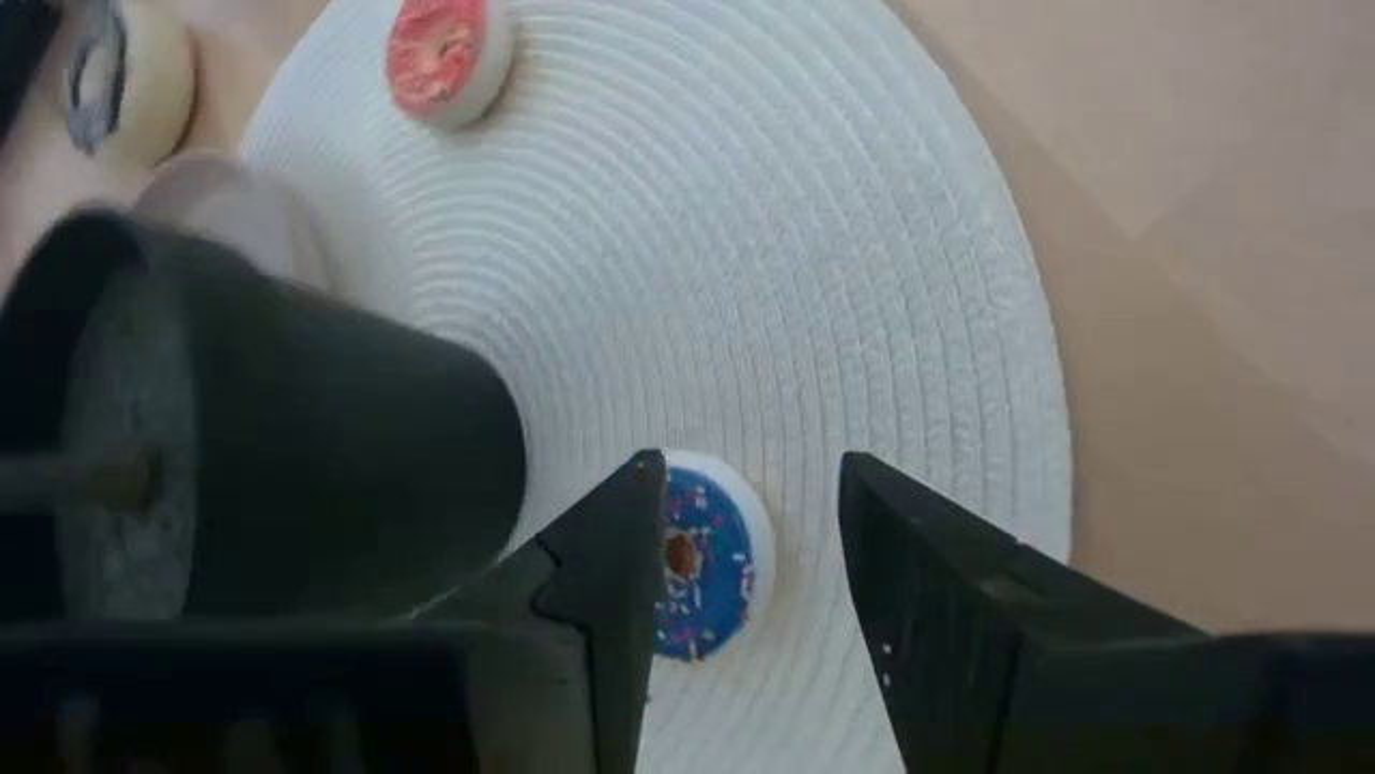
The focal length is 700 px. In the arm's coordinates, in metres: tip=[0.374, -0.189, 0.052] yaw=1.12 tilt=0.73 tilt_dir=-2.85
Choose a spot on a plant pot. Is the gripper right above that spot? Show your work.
Plant pot: at (256, 431)
Where the gripper would land: (867, 500)
Offset right in the image ≈ -0.087 m
Offset up in the image ≈ 0.012 m
Image right, in the arm's axes = (cos(yaw), sin(yaw)) = (cos(1.12), sin(1.12)) = (0.436, 0.900)
Image up, in the arm's axes = (-sin(yaw), cos(yaw)) = (-0.900, 0.436)
Move = offset right * image right + offset up * image up = -0.087 * (0.436, 0.900) + 0.012 * (-0.900, 0.436) = (-0.049, -0.073) m
New position = tip + move = (0.374, -0.189) + (-0.049, -0.073) = (0.325, -0.262) m
Length of the move = sqrt((-0.049)^2 + (-0.073)^2) = 0.088 m
Lined up (within 0.02 m)? 0.088 >= 0.02, so no
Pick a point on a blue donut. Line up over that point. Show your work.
Blue donut: at (692, 564)
Where the gripper would land: (867, 500)
Offset right in the image ≈ -0.035 m
Offset up in the image ≈ -0.015 m
Image right, in the arm's axes = (cos(yaw), sin(yaw)) = (cos(1.12), sin(1.12)) = (0.436, 0.900)
Image up, in the arm's axes = (-sin(yaw), cos(yaw)) = (-0.900, 0.436)
Move = offset right * image right + offset up * image up = -0.035 * (0.436, 0.900) + (-0.015) * (-0.900, 0.436) = (-0.002, -0.038) m
New position = tip + move = (0.374, -0.189) + (-0.002, -0.038) = (0.372, -0.227) m
Length of the move = sqrt((-0.002)^2 + (-0.038)^2) = 0.038 m
Already lined up (within 0.02 m)? 0.038 >= 0.02, so no
